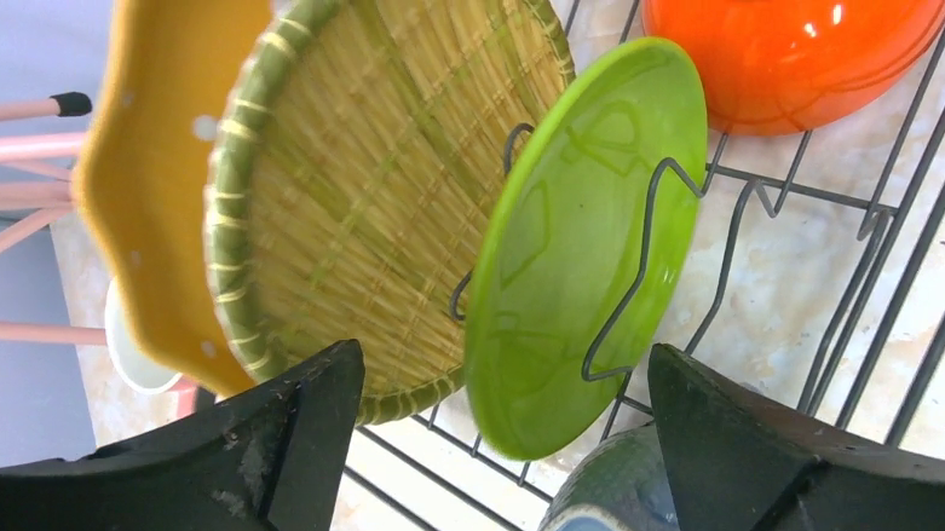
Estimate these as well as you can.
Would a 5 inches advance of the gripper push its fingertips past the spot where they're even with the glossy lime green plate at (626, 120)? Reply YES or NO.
YES.
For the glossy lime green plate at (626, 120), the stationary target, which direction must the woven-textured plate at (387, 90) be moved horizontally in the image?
Right.
